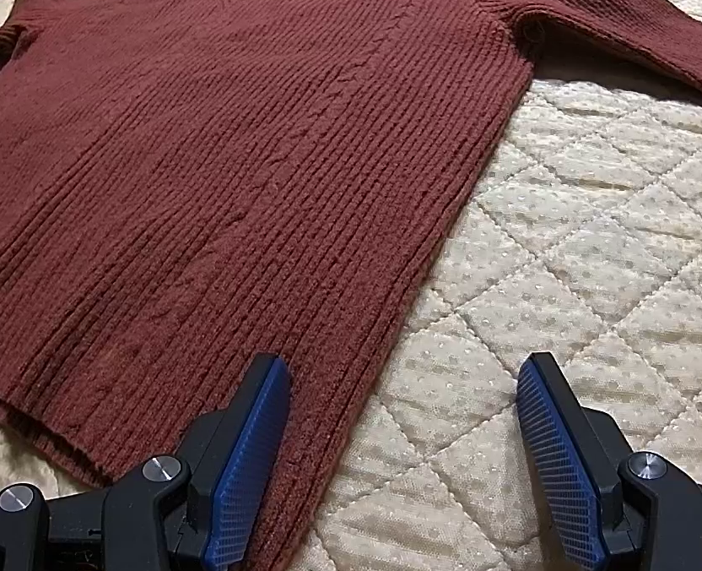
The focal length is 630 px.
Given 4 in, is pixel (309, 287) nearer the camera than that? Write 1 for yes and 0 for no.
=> 0
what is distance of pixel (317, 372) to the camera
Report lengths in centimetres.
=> 14.0 cm
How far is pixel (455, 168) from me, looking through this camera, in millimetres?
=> 179 mm
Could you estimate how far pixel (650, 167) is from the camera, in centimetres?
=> 17.6 cm
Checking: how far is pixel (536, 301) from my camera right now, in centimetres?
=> 14.9 cm
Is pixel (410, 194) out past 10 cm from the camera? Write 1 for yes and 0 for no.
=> 1
